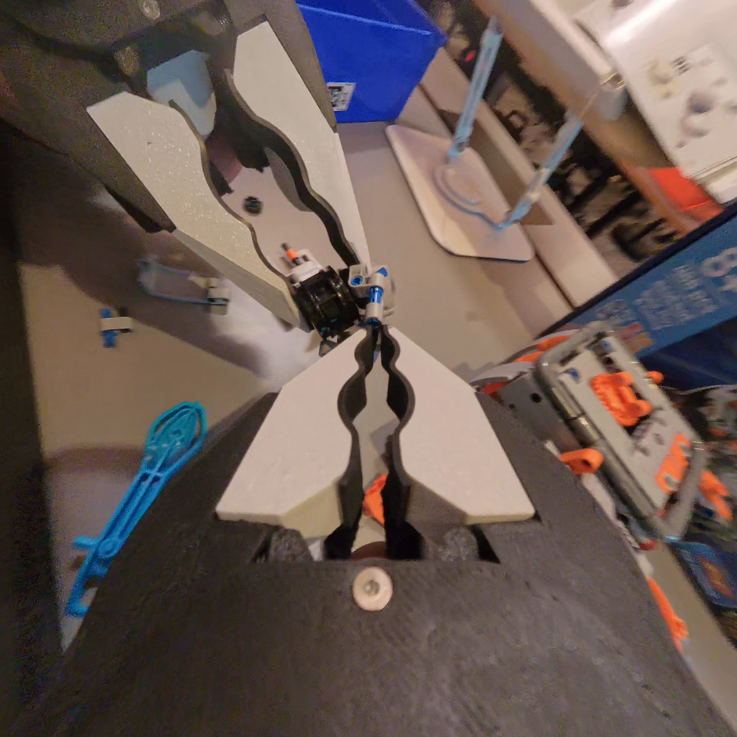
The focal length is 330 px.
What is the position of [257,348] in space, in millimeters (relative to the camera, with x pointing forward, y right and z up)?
(230, -75, 15)

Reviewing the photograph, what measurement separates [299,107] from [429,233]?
26.6 centimetres

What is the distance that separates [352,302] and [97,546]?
151mm

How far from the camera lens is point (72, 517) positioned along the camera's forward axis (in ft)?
0.521

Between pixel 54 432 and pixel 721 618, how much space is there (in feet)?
1.657

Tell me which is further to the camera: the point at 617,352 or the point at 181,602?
the point at 617,352

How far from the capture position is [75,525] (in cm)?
15.8

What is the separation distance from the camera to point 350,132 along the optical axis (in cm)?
39.6

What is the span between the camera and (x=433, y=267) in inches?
13.60

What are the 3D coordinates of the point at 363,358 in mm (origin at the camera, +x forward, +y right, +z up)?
(117, -1, 4)

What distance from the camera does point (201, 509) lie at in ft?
0.215

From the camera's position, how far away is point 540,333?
366 mm

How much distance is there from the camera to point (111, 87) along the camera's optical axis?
10.7 centimetres

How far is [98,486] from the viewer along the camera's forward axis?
16.7 centimetres

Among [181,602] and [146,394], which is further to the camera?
[146,394]

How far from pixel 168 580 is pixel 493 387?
0.194m

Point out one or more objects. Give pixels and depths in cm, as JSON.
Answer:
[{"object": "blue bin", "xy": [366, 38], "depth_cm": 31.2}]

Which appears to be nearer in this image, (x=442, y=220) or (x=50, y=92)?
(x=50, y=92)
